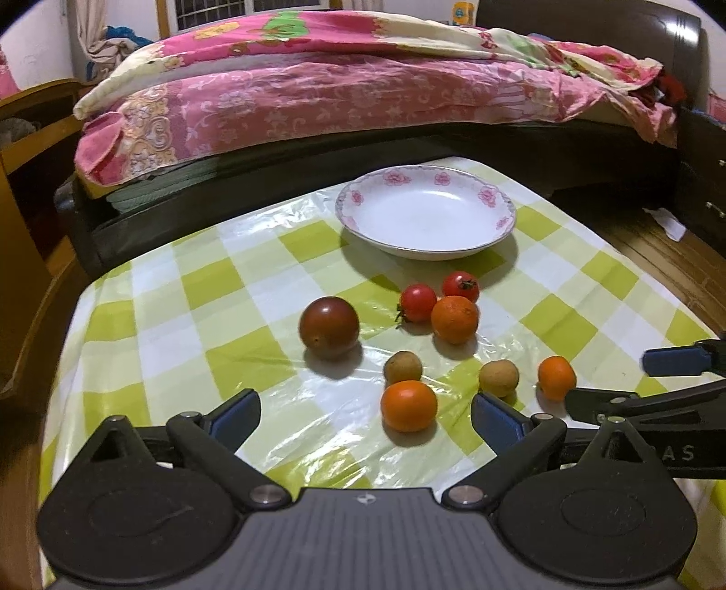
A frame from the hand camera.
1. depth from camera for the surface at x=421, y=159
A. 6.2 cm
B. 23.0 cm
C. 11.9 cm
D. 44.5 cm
D. 44.5 cm
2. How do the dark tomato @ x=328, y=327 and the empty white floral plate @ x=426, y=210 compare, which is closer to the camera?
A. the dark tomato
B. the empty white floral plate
A. the dark tomato
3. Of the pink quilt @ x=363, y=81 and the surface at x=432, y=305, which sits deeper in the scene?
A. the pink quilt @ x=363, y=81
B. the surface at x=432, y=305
A. the pink quilt @ x=363, y=81
